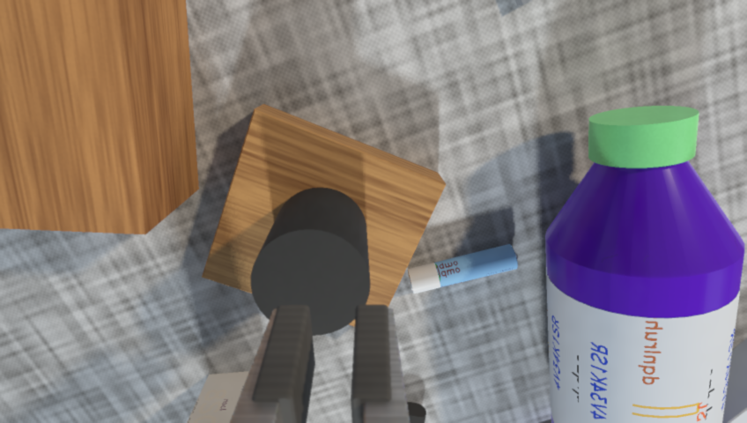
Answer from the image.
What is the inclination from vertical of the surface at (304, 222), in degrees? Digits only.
0
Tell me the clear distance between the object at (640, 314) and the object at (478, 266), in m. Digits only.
0.01
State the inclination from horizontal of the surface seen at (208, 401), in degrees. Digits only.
90
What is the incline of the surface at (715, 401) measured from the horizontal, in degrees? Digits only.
26
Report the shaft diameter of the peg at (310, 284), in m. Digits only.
0.03
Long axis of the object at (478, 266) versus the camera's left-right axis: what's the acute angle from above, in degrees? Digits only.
14
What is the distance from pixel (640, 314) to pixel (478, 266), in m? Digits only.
0.06
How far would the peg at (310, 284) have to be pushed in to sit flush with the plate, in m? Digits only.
0.04
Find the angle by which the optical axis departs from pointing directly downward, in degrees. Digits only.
20
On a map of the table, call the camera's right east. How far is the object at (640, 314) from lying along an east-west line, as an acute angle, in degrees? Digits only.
81
